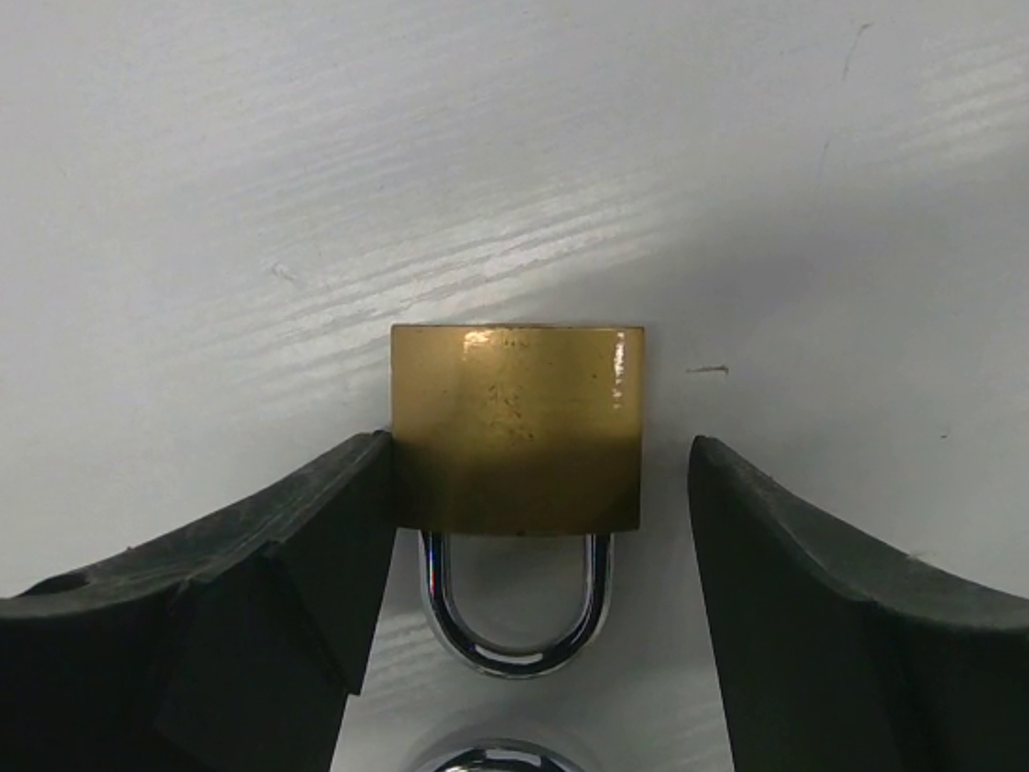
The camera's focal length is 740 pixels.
The distance from the camera to the padlock @ 515,417 is 14.0 cm.
The real-world width of the padlock @ 515,417 is close to 4.8 cm.
